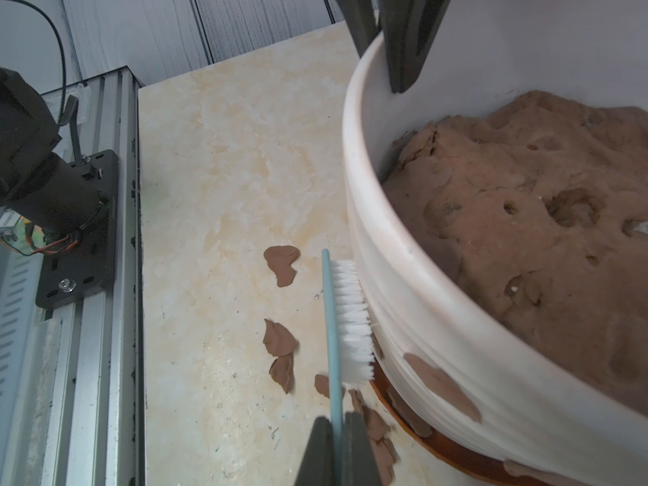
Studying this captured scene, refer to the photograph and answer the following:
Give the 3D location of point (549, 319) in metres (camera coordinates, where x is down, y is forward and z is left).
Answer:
(0.026, 0.101, -0.082)

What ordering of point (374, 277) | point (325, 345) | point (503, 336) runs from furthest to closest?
point (325, 345), point (374, 277), point (503, 336)

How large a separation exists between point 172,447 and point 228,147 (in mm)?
301

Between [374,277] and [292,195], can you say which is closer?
[374,277]

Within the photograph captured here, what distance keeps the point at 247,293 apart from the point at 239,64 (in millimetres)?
380

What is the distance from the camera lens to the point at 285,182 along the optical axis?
1.069 feet

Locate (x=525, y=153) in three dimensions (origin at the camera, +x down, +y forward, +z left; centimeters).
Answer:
(-4.2, 14.2, -10.1)

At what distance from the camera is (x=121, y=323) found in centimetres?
26.8

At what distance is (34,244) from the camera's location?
0.31 meters

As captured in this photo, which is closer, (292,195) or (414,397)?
(414,397)

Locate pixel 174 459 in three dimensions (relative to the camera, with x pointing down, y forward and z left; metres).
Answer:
(0.148, 0.207, 0.109)

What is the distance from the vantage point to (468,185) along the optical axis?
133 millimetres

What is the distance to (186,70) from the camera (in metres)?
0.54

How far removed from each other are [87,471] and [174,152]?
0.32 m

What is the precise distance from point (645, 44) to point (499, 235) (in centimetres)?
11.9

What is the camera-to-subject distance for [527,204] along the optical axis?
0.12 m

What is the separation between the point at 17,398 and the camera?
0.24m

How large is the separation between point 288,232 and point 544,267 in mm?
220

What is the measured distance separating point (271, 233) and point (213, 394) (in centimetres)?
14.3

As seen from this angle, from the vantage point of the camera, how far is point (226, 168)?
35.3 cm

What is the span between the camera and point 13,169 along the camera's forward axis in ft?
0.82

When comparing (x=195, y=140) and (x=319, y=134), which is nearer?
(x=319, y=134)

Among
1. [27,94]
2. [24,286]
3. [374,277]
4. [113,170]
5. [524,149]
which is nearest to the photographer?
[374,277]
